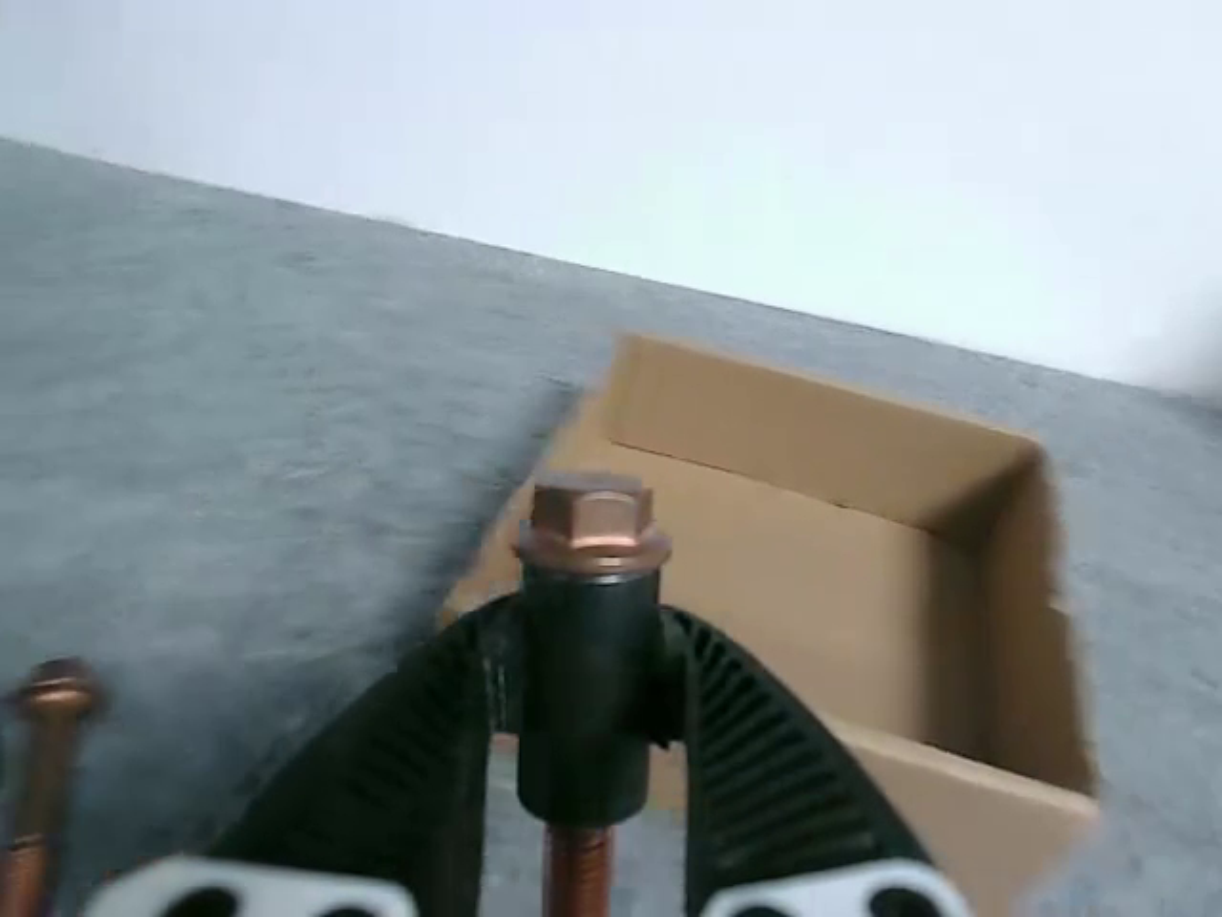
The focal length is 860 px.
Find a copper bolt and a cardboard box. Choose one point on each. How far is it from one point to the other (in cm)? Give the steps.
Copper bolt: pixel (579, 851), depth ≈ 11.8 cm
Cardboard box: pixel (863, 535), depth ≈ 31.7 cm
Gap across the image ≈ 9.6 cm
Depth gap = 31.7 - 11.8 = 19.9 cm
Straight-line distance = √(gap across the image² + depth gap²) = √(9.6² + 19.9²) = 22.1 cm
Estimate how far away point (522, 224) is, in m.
0.458
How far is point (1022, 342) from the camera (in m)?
0.455
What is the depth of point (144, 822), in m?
0.198
